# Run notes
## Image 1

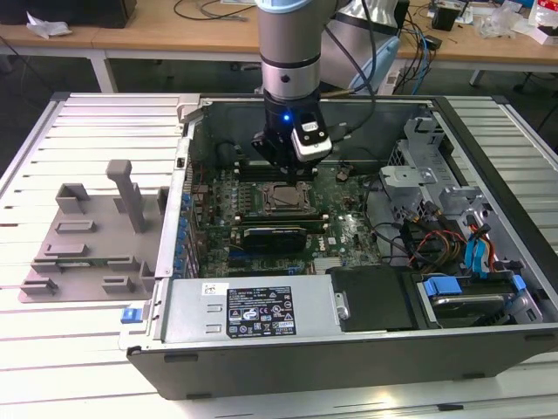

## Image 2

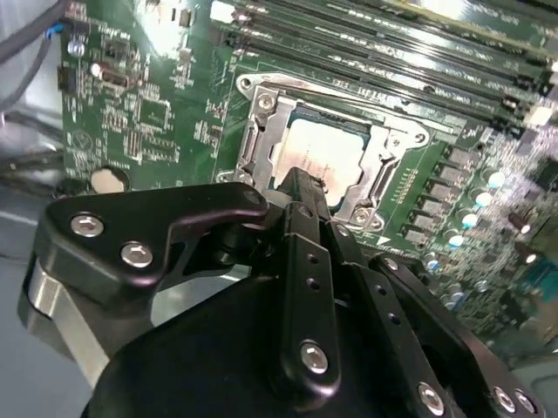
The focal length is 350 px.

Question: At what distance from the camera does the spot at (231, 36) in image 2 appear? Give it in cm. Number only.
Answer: 15.4

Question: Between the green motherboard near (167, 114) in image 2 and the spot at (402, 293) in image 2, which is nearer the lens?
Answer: spot at (402, 293) in image 2

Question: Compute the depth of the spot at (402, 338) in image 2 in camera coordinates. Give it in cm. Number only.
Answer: 7.8

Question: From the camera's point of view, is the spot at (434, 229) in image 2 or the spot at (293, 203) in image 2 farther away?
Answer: spot at (434, 229) in image 2

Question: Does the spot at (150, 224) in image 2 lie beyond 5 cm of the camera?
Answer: Yes.

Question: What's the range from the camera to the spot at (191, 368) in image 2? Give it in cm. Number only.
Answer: 5.8

